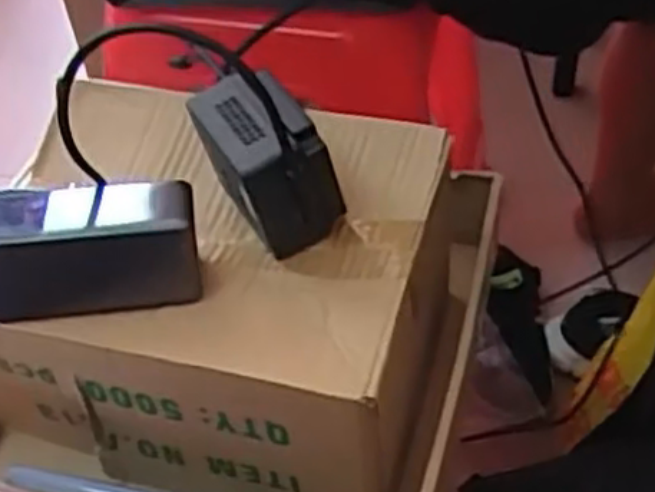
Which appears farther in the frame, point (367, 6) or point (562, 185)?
point (562, 185)

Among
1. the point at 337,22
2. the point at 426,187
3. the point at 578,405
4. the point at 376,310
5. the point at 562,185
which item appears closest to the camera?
the point at 376,310

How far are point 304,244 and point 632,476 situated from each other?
0.32m

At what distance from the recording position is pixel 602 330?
105.4 cm

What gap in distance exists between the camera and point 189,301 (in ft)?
1.67

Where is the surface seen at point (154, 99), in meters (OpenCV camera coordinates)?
(-0.108, -0.092, 0.613)

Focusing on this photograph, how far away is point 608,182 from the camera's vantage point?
1.16 m

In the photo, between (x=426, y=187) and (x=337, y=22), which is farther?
(x=337, y=22)

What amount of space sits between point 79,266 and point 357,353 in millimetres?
146

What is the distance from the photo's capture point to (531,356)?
109.2 centimetres

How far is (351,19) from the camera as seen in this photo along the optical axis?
28.26 inches

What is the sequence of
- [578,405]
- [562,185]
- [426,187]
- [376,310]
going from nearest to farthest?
[376,310]
[426,187]
[578,405]
[562,185]

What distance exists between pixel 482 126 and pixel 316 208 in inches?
24.19

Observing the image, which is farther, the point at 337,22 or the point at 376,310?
the point at 337,22

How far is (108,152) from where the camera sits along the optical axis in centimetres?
64.7

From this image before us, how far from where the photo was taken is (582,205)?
3.954 ft

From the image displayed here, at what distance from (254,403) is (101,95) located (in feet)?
0.80

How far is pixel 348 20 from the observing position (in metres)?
0.72

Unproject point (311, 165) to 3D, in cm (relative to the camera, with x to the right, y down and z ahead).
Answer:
(-0.8, -4.1, 49.5)

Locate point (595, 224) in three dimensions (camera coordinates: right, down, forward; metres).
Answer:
(0.345, -0.028, 1.219)

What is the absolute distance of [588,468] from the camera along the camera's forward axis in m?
0.70

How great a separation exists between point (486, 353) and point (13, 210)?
48.3 centimetres

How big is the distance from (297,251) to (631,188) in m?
0.72
